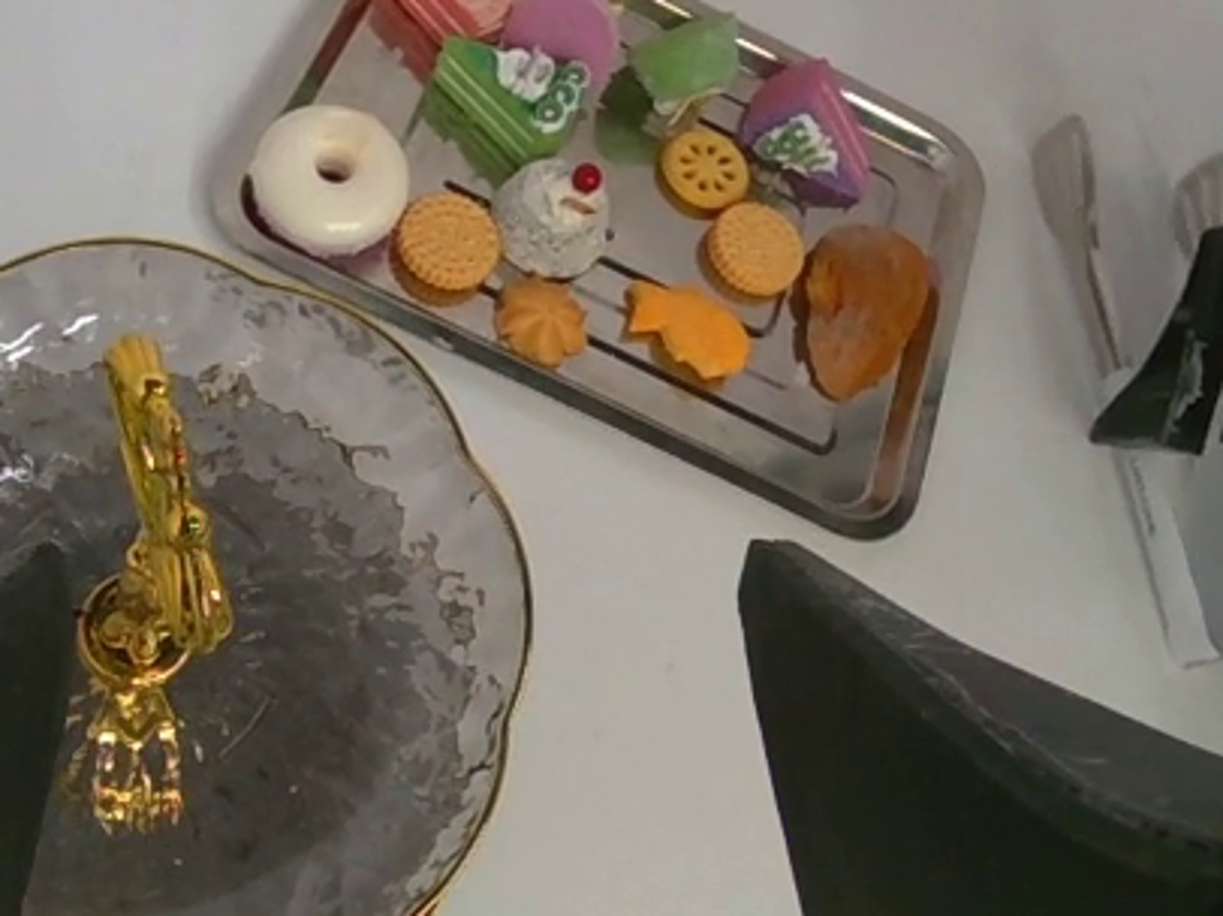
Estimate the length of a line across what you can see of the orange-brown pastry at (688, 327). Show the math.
Actual size ≈ 6.2 cm
Edges: (631, 286), (742, 365)
Size in the image = √((742 − 631)² + (365 − 286)²) = 136 px
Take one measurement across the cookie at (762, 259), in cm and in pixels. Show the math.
Actual size ≈ 4.6 cm
Edges: (719, 216), (788, 285)
Size in the image = √((788 − 719)² + (285 − 216)²) = 98 px
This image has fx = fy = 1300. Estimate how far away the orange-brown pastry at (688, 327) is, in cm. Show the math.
Distance = focal length × actual size / size in the image = 1300 × 6.2 / 136 = 59.3 cm
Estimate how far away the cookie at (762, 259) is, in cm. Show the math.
Distance = focal length × actual size / size in the image = 1300 × 4.6 / 98 = 61.0 cm
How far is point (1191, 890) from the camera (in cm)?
6.4
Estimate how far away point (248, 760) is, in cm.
25.9
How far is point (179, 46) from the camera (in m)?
0.606
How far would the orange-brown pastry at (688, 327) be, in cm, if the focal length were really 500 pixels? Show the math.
Distance = focal length × actual size / size in the image = 500 × 6.2 / 136 = 22.8 cm
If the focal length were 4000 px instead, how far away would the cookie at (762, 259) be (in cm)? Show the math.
Distance = focal length × actual size / size in the image = 4000 × 4.6 / 98 = 187.8 cm
